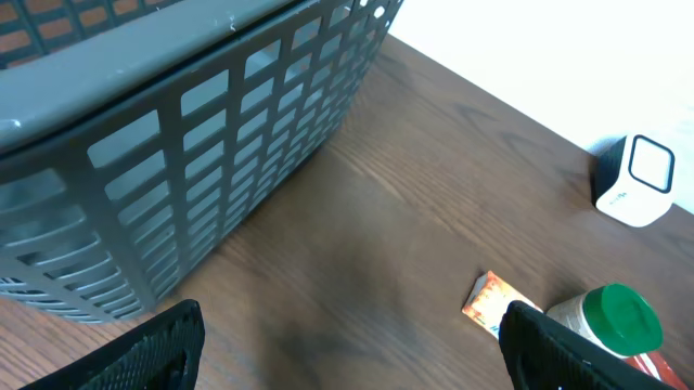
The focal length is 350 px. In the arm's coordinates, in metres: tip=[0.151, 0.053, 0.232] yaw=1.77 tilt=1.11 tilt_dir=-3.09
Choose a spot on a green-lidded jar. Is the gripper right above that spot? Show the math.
Green-lidded jar: at (608, 314)
Spot straight below the gripper: below the image
Error right in the image ≈ 0.301 m
Error up in the image ≈ 0.077 m
Image right, in the arm's axes = (cos(yaw), sin(yaw)) = (cos(1.77), sin(1.77)) = (-0.198, 0.980)
Image up, in the arm's axes = (-sin(yaw), cos(yaw)) = (-0.980, -0.198)
Move = error right × image right + error up × image up = 0.301 × (-0.198, 0.980) + 0.077 × (-0.980, -0.198) = (-0.135, 0.280) m
Target = tip + move = (0.151, 0.053) + (-0.135, 0.280) = (0.016, 0.333) m
Length of the move = √((-0.135)² + 0.280²) = 0.311 m
Lined up (within 0.02 m)? 0.311 ≥ 0.02, so no
